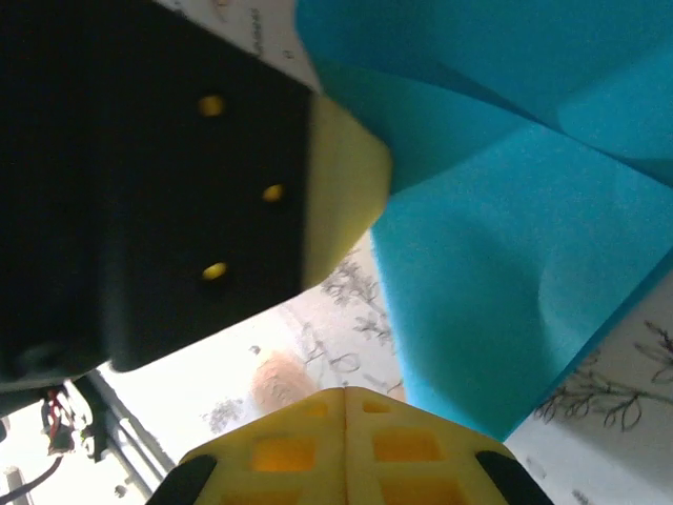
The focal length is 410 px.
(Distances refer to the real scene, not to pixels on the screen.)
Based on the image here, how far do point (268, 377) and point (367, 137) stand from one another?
108 mm

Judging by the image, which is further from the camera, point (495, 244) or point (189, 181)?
point (495, 244)

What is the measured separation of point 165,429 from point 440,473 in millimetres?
222

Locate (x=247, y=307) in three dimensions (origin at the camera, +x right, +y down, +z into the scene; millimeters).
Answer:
(-16, 10, 73)

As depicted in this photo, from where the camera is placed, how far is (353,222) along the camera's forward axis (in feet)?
0.279

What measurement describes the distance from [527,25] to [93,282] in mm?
89

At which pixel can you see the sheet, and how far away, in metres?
(505, 284), 0.091 metres

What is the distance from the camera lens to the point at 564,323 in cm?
8.5

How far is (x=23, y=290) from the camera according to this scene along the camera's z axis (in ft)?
0.202

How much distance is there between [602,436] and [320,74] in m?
0.108

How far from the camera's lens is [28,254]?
0.060m

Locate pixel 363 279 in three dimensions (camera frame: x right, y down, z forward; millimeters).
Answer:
(7, 8, 117)

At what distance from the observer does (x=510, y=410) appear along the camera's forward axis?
9.7cm

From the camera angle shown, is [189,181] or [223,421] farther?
[223,421]

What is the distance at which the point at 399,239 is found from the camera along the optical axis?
4.15 inches

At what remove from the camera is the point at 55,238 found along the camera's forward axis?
61 millimetres

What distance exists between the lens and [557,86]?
0.076 metres

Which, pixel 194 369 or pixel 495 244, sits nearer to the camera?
pixel 495 244
